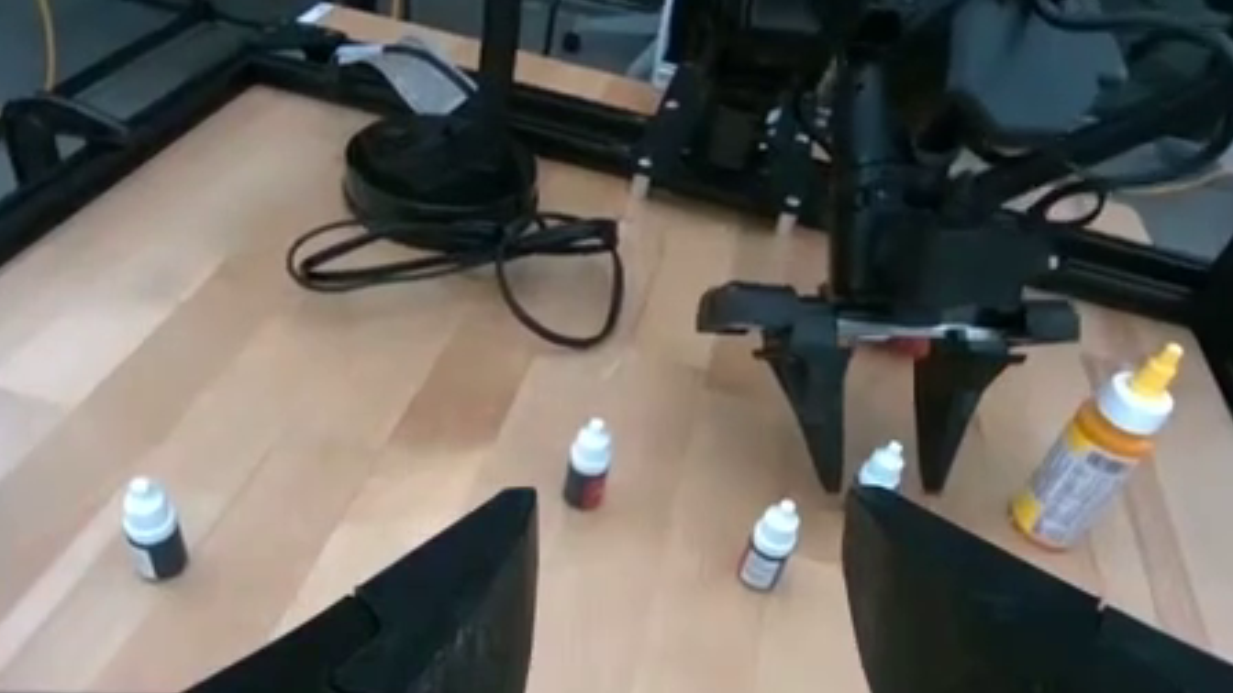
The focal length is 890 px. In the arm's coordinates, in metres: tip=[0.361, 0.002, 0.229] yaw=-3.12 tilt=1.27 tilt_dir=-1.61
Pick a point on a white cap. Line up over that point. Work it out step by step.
White cap: at (152, 521)
Going straight down, the gripper lands: below the image
Gap right in the image ≈ -0.143 m
Gap up in the image ≈ 0.157 m
Image right, in the arm's axes = (cos(yaw), sin(yaw)) = (cos(-3.12), sin(-3.12)) = (-1.000, -0.022)
Image up, in the arm's axes = (-sin(yaw), cos(yaw)) = (0.022, -1.000)
Move = gap right * image right + gap up * image up = -0.143 * (-1.000, -0.022) + 0.157 * (0.022, -1.000) = (0.146, -0.154) m
Goal = tip + move = (0.361, 0.002) + (0.146, -0.154) = (0.507, -0.152) m
Length of the move = sqrt(0.146^2 + (-0.154)^2) = 0.212 m
Lined up before the move (within 0.02 m)? 0.212 >= 0.02, so no
